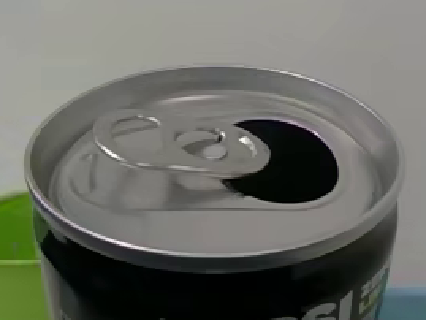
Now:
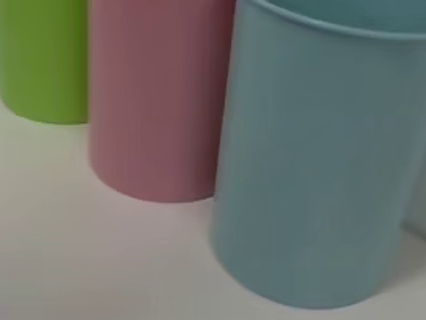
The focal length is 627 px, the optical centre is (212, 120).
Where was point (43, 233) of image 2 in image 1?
out of view
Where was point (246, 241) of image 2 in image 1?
out of view
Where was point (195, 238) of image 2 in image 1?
out of view
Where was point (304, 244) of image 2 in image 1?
out of view
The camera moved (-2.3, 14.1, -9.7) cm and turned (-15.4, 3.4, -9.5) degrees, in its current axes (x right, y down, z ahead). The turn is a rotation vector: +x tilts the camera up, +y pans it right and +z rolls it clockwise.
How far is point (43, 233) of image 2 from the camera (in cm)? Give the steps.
In image 1: out of view, so can't triangulate
Estimated depth: about 50.3 cm
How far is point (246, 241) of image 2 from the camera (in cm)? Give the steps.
In image 1: out of view, so can't triangulate
Estimated depth: about 46.3 cm
